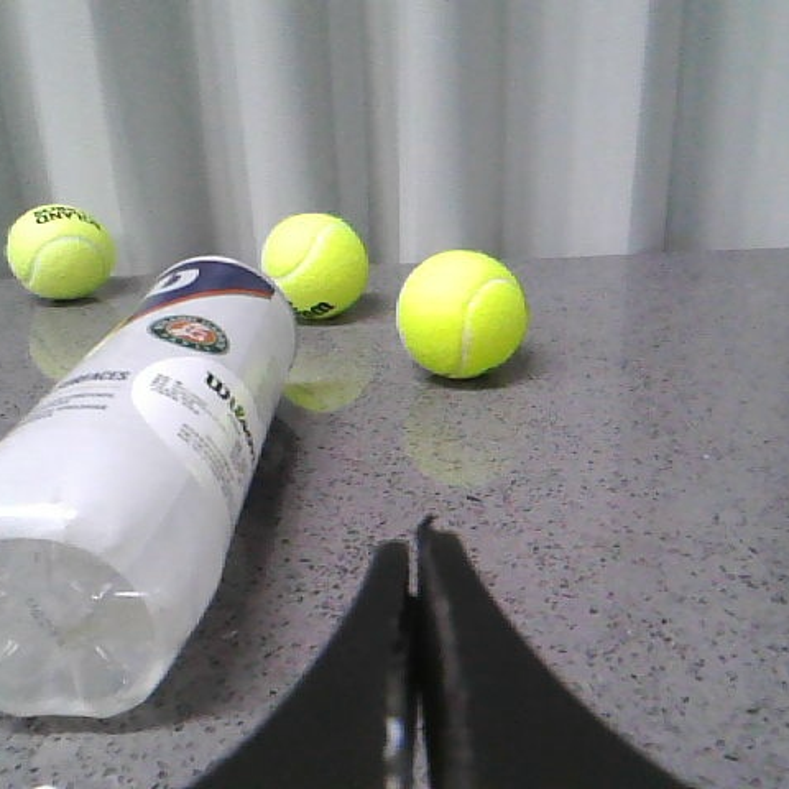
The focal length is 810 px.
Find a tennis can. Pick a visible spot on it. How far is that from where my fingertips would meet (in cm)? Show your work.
Where the fingertips would meet: pixel (424, 597), depth ≈ 11.7 cm
Tennis can: pixel (132, 477), depth ≈ 20.9 cm
Ahead = object depth − fingertip depth = 20.9 − 11.7 = 9.2 cm
Right of the fingertips ≈ -7.3 cm
Down from the fingertips ≈ -0.6 cm
Total distance = √(ahead² + right² + down²) = √(9.2² + (-7.3)² + (-0.6)²) = 11.8 cm
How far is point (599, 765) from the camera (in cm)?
6.3
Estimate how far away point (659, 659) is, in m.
0.232
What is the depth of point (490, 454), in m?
0.348
